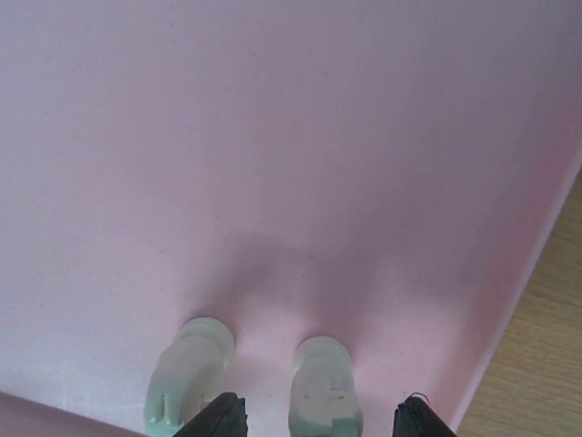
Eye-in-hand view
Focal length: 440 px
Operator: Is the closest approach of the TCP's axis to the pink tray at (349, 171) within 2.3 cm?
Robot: No
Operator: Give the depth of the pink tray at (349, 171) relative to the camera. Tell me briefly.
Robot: From the lens, the pink tray at (349, 171) is about 11.4 cm away.
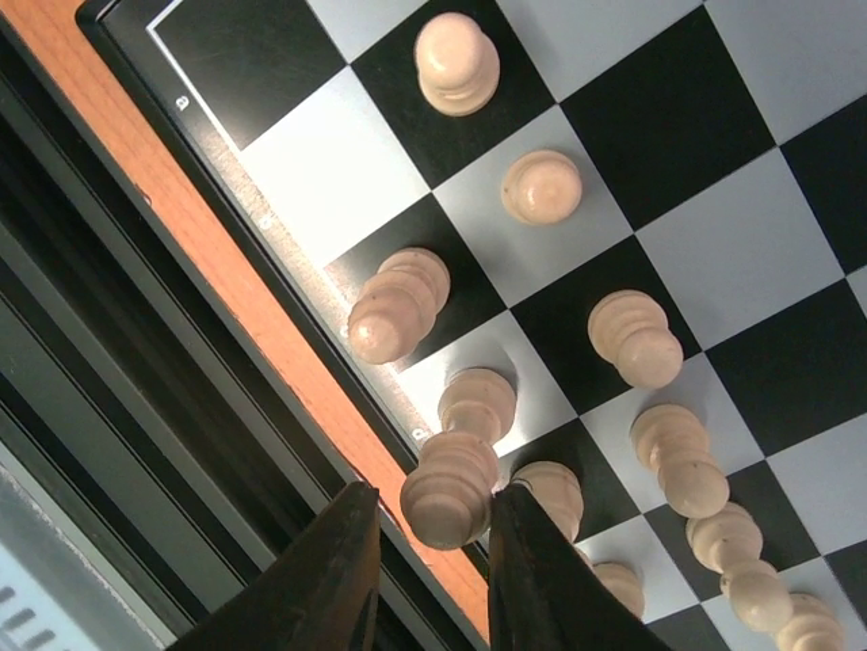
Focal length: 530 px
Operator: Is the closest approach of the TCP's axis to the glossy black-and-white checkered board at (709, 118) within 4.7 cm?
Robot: No
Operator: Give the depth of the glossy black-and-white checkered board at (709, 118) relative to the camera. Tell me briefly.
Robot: From the lens, the glossy black-and-white checkered board at (709, 118) is about 10.6 cm away.
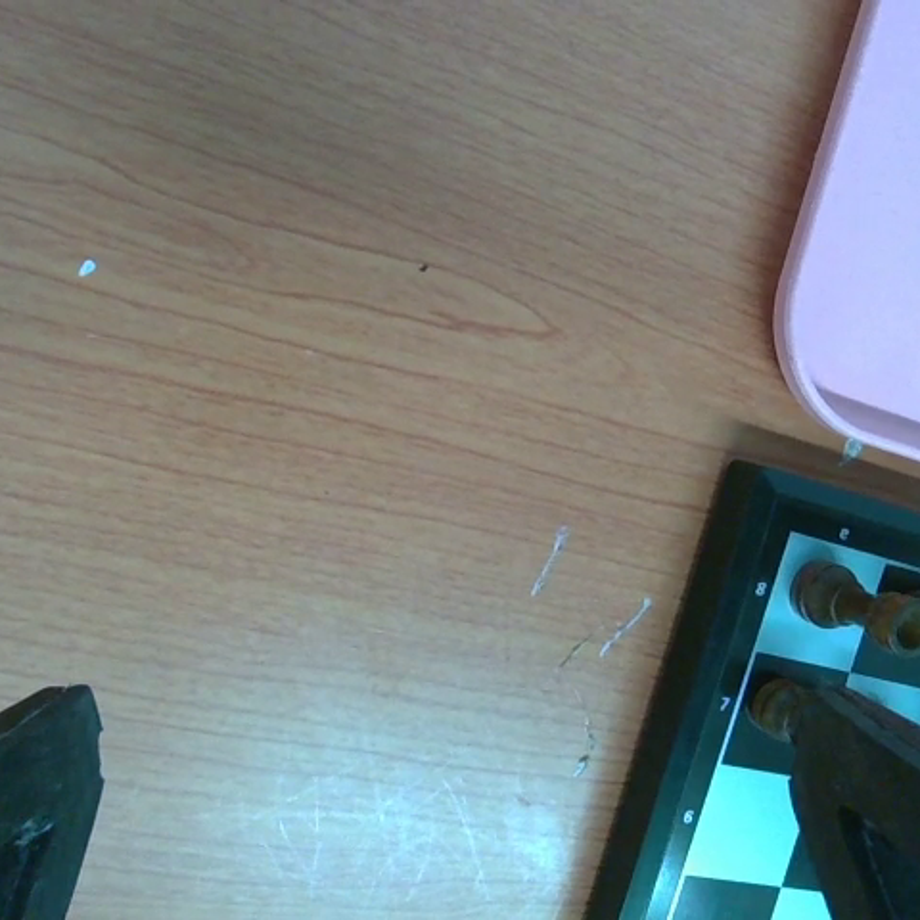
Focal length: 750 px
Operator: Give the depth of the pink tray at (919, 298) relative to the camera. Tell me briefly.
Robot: From the lens, the pink tray at (919, 298) is about 21.1 cm away.
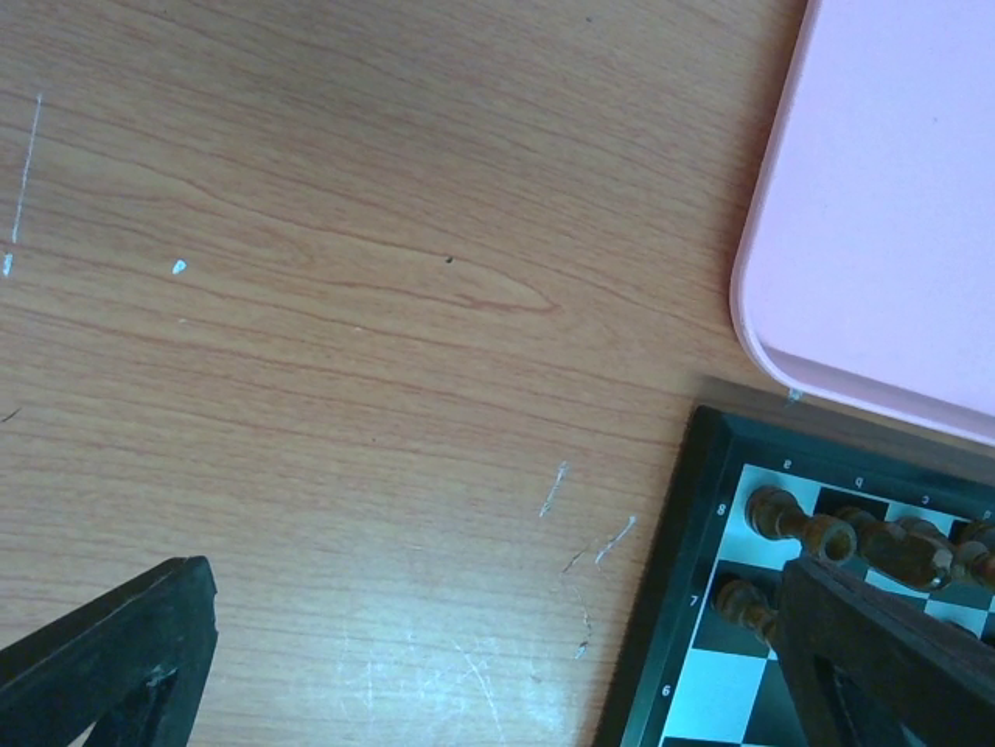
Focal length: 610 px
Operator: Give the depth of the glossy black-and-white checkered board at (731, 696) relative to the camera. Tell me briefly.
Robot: From the lens, the glossy black-and-white checkered board at (731, 696) is about 20.7 cm away.
